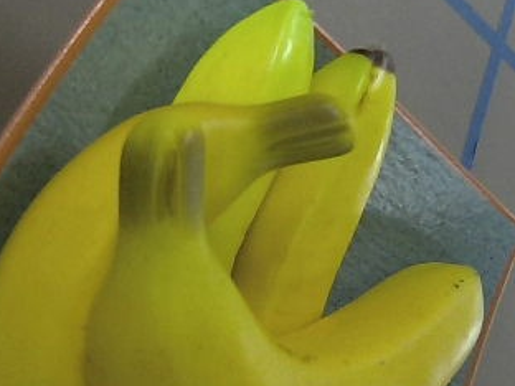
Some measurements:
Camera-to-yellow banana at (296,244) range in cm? 22.7 cm.
